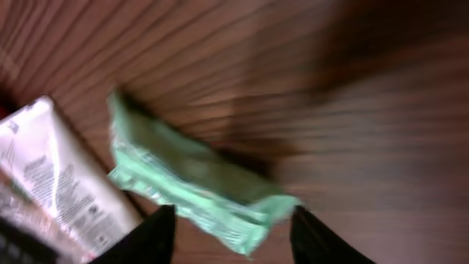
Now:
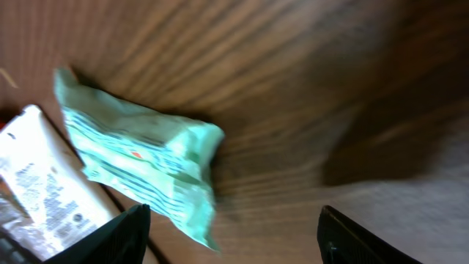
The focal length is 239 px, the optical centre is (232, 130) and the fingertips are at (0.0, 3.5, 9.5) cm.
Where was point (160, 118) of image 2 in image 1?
[230, 168]
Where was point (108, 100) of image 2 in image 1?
[167, 134]
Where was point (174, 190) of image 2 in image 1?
[235, 224]
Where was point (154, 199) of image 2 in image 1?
[210, 226]
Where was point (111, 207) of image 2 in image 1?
[129, 207]
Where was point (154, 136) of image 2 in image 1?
[232, 191]
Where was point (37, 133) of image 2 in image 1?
[49, 129]
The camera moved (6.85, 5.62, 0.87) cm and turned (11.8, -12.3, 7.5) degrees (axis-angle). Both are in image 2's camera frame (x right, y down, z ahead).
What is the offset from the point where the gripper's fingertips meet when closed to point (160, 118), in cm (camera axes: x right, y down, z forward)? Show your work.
In image 1: (230, 168)
Lens distortion: small
Without the rotation = (230, 168) rotated by (-11.8, 12.3, -7.5) degrees = (292, 219)
Shift in x = 292 − 160 = 132 px
Pixels from centre = 292 − 232 = 60 px
Depth = (focal length × move right − pixels from centre × move ahead) / shift = (239 × 6.85 − 60 × 0.87) / 132 = (1637.15 − 52.2) / 132 = 1584.95 / 132 = 12.0 cm
Right of the camera = (x − centre x) × depth / focal length = (160 − 232) × 12.0 / 239 = -3.6 cm
Down from the camera = (y − centre y) × depth / focal length = (118 − 130) × 12.0 / 239 = -0.6 cm
Offset = (right, down, depth) − fingertips = (-3.6, -0.6, 12.0) − (0.0, 3.5, 9.5) = (-3.6, -4.1, 2.5) cm
Between the fingers? no
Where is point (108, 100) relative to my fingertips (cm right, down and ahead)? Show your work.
In image 1: (167, 134)
Lens distortion: small
Without the rotation = (167, 134) rotated by (-11.8, 12.3, -7.5) degrees = (223, 188)
Shift in x = 223 − 108 = 115 px
Pixels from centre = 223 − 232 = -9 px
Depth = (focal length × move right − pixels from centre × move ahead) / shift = (239 × 6.85 − (-9) × 0.87) / 115 = (1637.15 − (-7.83)) / 115 = 1644.98 / 115 = 14.3 cm
Right of the camera = (x − centre x) × depth / focal length = (108 − 232) × 14.3 / 239 = -7.4 cm
Down from the camera = (y − centre y) × depth / focal length = (100 − 130) × 14.3 / 239 = -1.8 cm
Offset = (right, down, depth) − fingertips = (-7.4, -1.8, 14.3) − (0.0, 3.5, 9.5) = (-7.4, -5.3, 4.8) cm
Between the fingers? no
